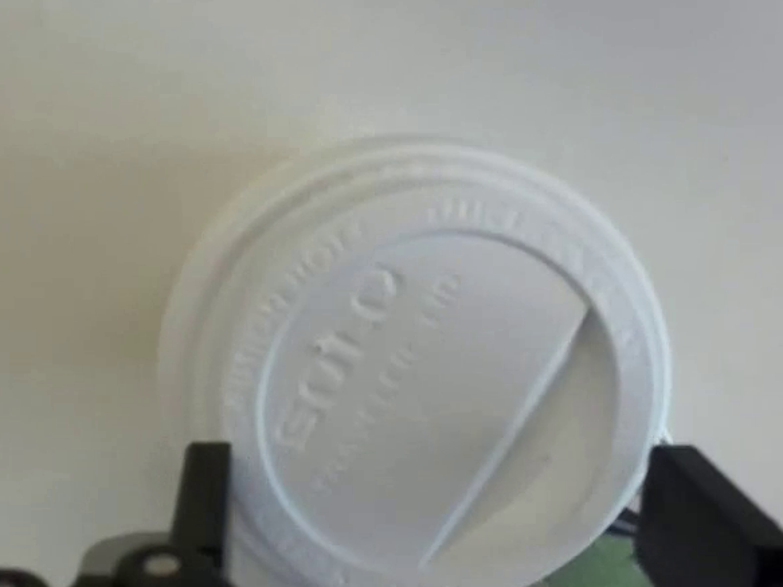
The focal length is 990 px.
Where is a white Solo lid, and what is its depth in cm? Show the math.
Location: (415, 341)
Edge pixels: (290, 167), (548, 573)
Size in pixels = sqrt((548 - 290)^2 + (573 - 167)^2) = 481 px
Actual size: about 8.6 cm
Depth = focal length * actual size / size in pixels = 990 * 8.6 / 481 = 17.7 cm
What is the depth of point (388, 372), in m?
0.166
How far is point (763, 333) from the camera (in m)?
0.304
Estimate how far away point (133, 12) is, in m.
0.263
